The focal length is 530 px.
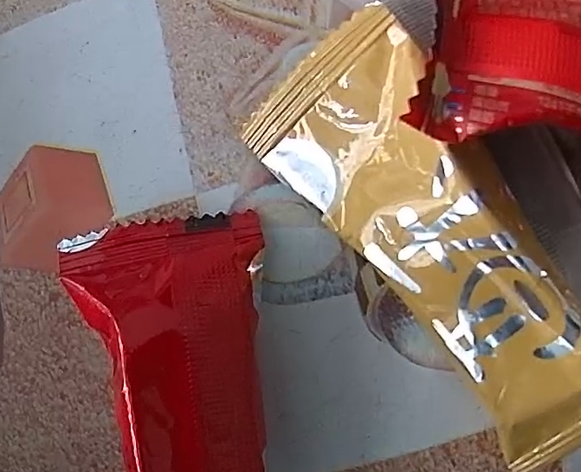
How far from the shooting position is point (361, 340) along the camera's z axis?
10.2 cm

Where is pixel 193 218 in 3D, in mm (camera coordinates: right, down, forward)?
(-18, -4, 98)

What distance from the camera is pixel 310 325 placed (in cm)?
10.2

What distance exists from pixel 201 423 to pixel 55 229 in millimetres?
54

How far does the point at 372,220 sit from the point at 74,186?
0.209 ft

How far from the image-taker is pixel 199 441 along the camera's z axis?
8.3cm

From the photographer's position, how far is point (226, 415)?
0.086 m

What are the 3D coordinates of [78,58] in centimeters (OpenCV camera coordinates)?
(-4.9, -4.4, 11.4)

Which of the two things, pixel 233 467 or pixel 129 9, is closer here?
pixel 233 467

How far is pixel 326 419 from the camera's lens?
0.099m

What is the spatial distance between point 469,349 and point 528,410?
0.61 inches

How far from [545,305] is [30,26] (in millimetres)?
131

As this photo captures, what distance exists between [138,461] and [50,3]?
0.111 metres

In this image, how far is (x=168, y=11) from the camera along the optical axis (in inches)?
4.53

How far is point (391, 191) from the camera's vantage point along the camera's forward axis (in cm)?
9.0

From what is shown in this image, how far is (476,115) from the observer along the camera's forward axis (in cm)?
8.3

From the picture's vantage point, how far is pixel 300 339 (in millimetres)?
102

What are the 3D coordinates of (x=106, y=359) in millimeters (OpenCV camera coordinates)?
(-38, 24, 102)
